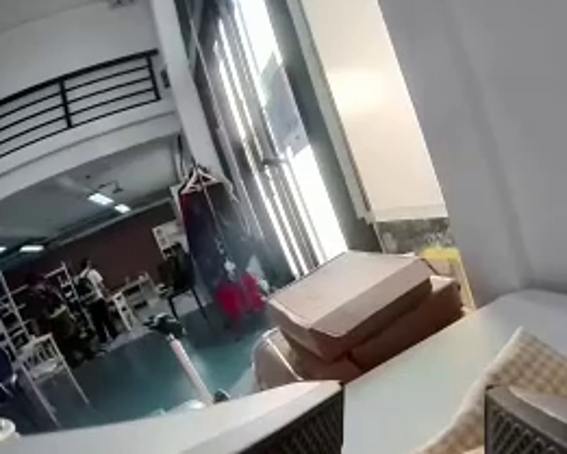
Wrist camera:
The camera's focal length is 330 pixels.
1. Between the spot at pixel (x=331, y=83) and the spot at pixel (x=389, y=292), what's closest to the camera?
Looks like the spot at pixel (x=389, y=292).
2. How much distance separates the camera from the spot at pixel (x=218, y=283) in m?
The depth is 3.19 m.
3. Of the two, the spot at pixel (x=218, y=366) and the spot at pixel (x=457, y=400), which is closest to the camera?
Going with the spot at pixel (x=457, y=400).
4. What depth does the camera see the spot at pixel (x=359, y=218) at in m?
Estimated at 1.41 m.
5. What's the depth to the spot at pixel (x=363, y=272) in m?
0.49 m or so.
